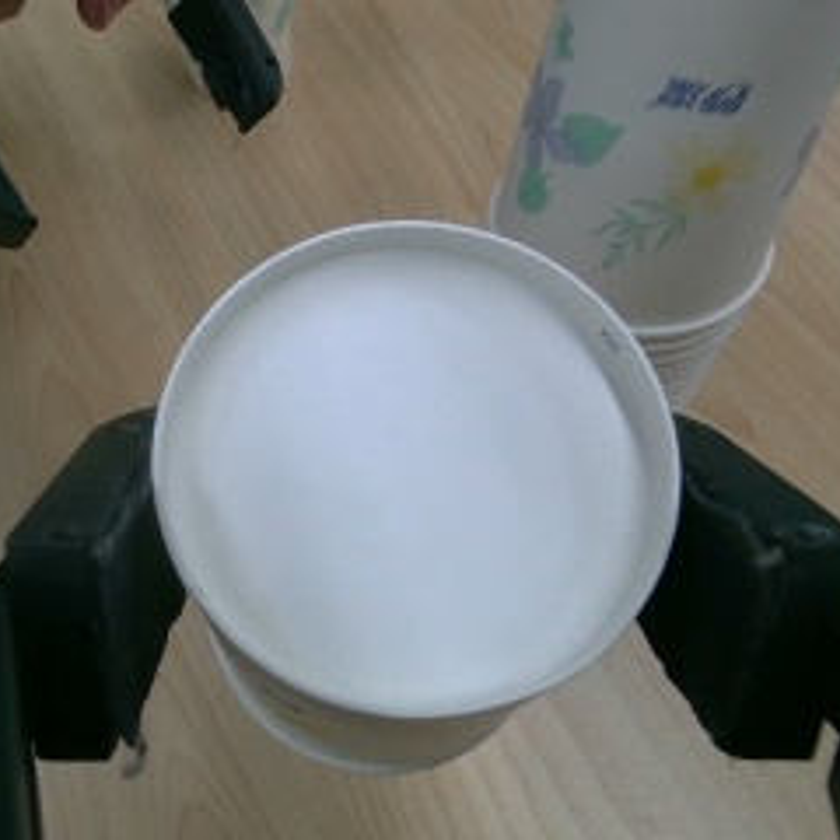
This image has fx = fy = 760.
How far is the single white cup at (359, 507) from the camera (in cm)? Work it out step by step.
True size ~ 5.4 cm
Edge pixels: (189, 593), (649, 363)
Size in the image = sqrt((649 - 189)**2 + (593 - 363)**2) = 514 px
Distance = focal length * true size / size in the image = 760 * 5.4 / 514 = 8.0 cm
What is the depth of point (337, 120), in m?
0.37
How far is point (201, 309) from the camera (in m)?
0.32
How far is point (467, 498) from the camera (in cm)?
8.1
